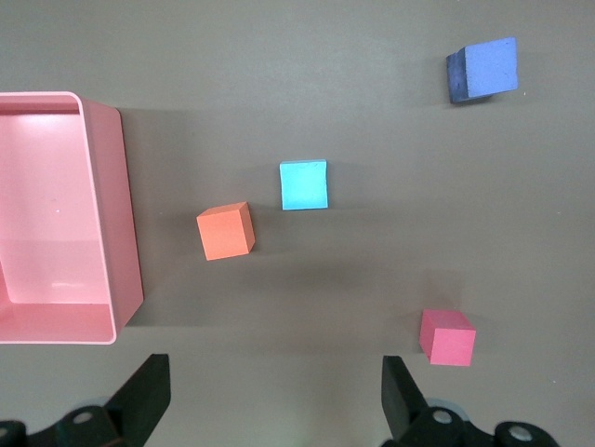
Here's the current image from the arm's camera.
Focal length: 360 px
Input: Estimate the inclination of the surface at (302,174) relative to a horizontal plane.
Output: approx. 2°
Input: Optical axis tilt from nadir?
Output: approx. 14°
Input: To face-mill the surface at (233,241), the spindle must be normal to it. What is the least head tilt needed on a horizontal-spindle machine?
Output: approx. 88°
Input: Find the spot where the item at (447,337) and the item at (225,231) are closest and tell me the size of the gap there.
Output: approx. 276 millimeters
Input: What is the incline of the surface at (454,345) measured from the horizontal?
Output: approx. 1°
